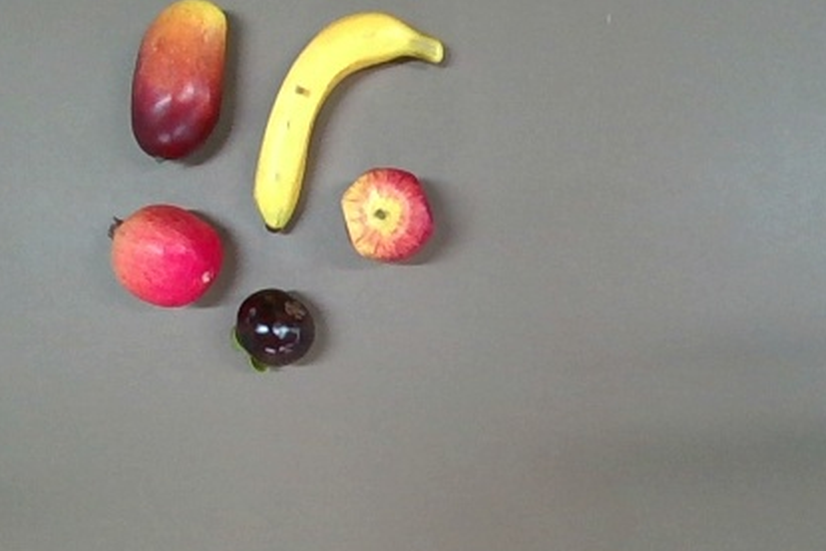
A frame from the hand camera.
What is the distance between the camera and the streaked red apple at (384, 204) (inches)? That's 21.9 in.
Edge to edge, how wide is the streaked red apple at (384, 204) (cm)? I'd put it at 6.0 cm.
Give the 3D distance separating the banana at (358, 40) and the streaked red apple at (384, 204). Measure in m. I'd say 0.127 m.
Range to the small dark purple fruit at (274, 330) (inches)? Around 22.9 in.
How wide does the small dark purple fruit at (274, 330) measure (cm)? I'd estimate 6.0 cm.
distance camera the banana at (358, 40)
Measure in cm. It's about 57.0 cm away.
